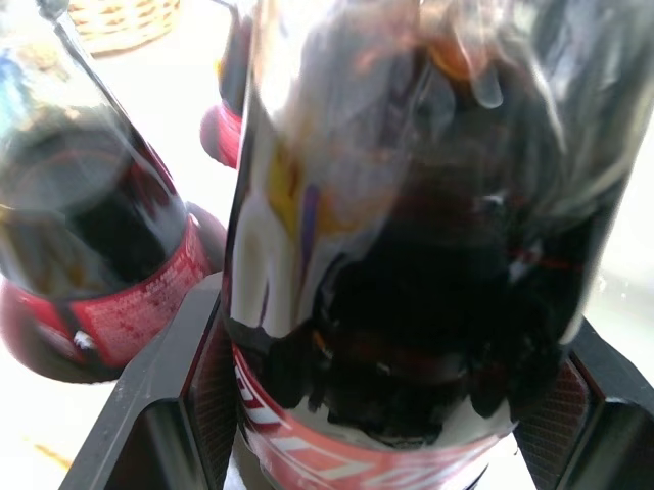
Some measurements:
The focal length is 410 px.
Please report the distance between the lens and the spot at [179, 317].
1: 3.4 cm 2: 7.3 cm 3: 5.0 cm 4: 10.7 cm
2: 7.3 cm
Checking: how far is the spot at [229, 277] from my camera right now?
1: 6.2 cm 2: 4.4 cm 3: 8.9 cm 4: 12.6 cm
1: 6.2 cm
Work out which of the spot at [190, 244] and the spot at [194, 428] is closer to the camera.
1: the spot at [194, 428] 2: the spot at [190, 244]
1: the spot at [194, 428]
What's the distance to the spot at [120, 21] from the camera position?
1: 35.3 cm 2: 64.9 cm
1: 35.3 cm
